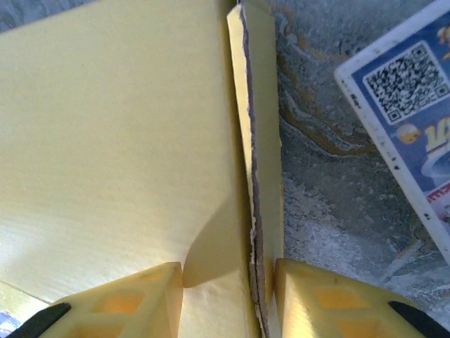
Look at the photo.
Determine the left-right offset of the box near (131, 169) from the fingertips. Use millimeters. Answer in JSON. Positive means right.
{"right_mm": -36}
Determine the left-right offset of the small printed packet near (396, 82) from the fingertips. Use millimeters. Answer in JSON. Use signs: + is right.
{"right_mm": 39}
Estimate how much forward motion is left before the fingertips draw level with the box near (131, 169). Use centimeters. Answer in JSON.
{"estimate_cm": 2.4}
